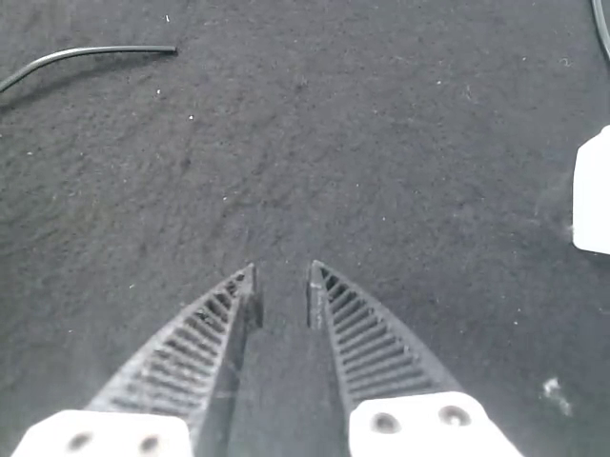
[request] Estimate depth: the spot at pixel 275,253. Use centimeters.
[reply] about 18.2 cm
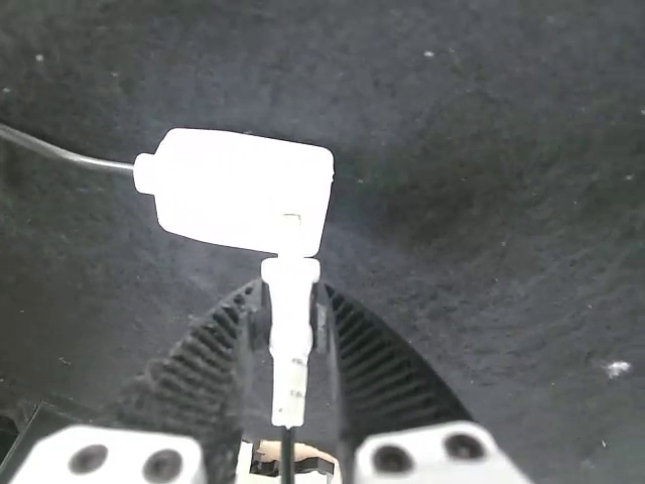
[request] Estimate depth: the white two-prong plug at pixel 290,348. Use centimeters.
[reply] about 12.3 cm
